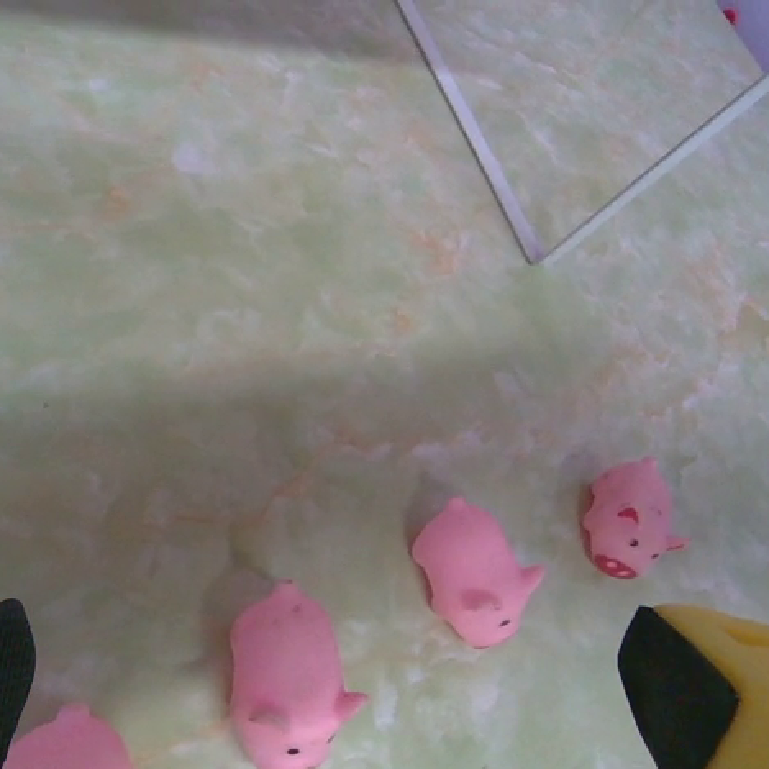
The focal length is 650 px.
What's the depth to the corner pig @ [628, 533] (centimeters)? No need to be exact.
25 cm
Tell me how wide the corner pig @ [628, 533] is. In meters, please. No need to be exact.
0.04 m
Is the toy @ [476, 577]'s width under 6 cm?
Yes
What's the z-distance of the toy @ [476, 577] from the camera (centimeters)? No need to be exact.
21 cm
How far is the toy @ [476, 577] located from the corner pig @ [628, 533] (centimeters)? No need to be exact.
8 cm
